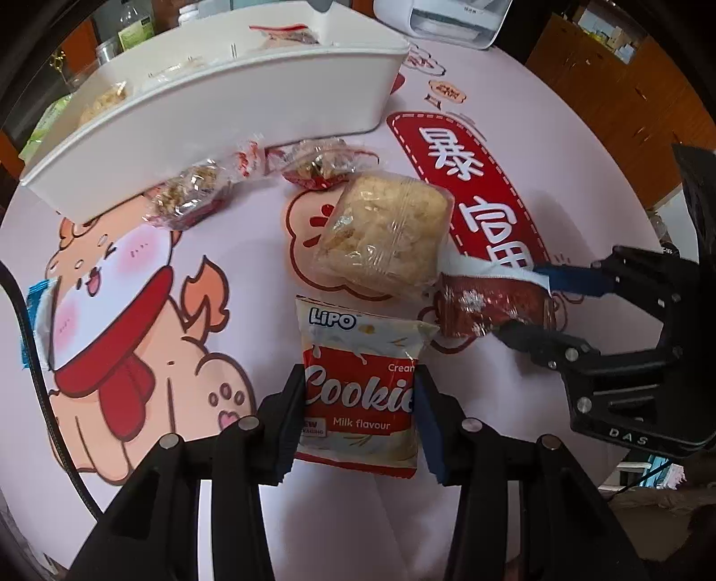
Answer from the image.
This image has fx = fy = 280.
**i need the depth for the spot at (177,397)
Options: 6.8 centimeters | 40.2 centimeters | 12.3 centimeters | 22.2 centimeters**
12.3 centimeters

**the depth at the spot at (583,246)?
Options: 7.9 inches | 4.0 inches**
7.9 inches

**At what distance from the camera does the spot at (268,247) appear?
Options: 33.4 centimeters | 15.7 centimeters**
15.7 centimeters

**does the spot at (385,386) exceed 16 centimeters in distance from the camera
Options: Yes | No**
No

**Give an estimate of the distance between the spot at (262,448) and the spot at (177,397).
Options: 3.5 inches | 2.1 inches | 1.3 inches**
3.5 inches

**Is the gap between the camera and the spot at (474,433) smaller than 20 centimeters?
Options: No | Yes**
Yes

